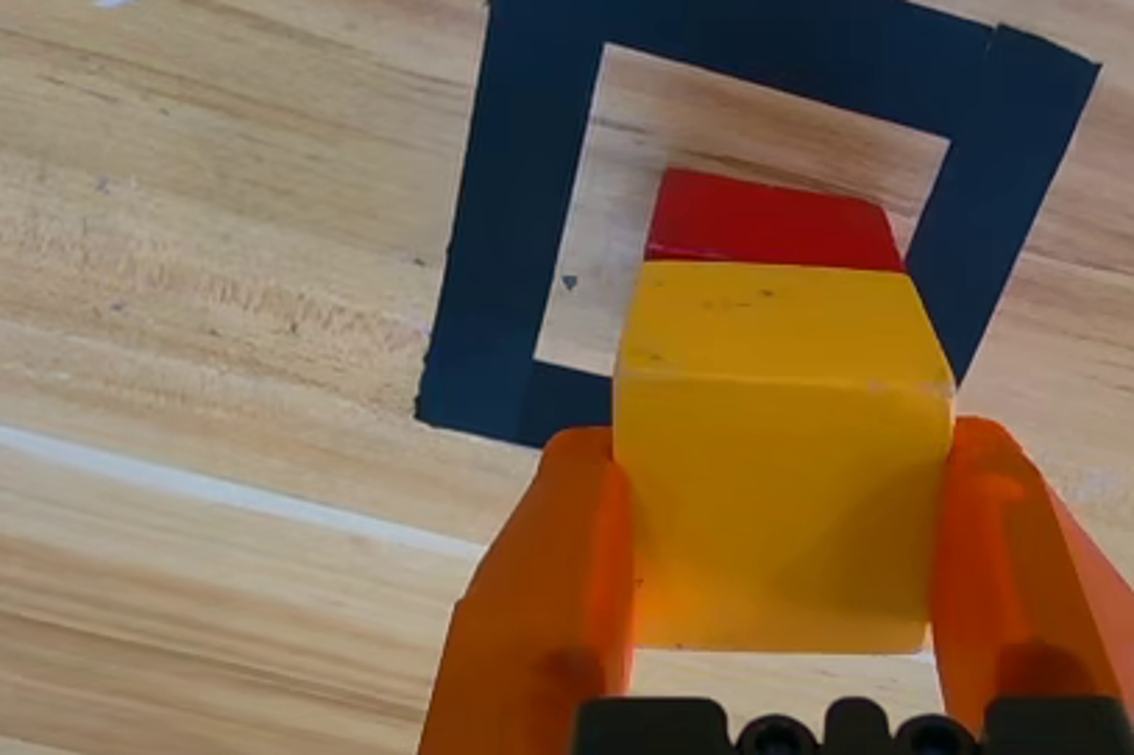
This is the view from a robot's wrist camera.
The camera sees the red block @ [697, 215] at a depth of 17.8 cm.
